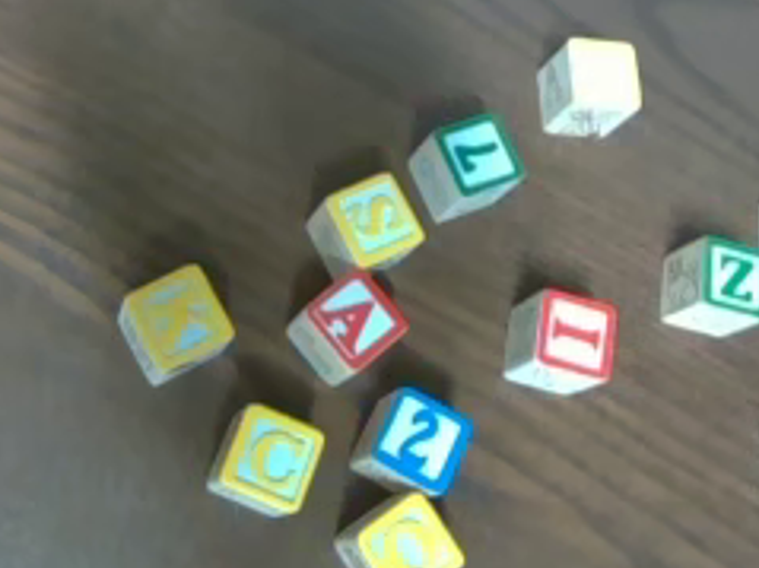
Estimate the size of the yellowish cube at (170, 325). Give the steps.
Real size ≈ 3.3 cm
Edge pixels: (132, 345), (217, 302)
Size in pixels = √((217 − 132)² + (345 − 302)²) = 95 px
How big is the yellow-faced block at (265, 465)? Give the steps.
Real size ≈ 3.3 cm
Edge pixels: (249, 507), (286, 416)
Size in pixels = √((286 − 249)² + (507 − 416)²) = 98 px
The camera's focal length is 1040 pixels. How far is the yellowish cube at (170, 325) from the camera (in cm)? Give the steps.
Distance = focal length × real size / size in pixels = 1040 × 3.3 / 95 = 36.1 cm
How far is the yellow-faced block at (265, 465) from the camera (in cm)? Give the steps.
Distance = focal length × real size / size in pixels = 1040 × 3.3 / 98 = 35.0 cm
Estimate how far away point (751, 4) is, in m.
0.49
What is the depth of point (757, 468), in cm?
42.3
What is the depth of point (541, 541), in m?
0.40
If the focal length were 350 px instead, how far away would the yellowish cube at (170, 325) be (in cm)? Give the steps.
Distance = focal length × real size / size in pixels = 350 × 3.3 / 95 = 12.2 cm
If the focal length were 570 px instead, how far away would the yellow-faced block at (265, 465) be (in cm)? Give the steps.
Distance = focal length × real size / size in pixels = 570 × 3.3 / 98 = 19.2 cm
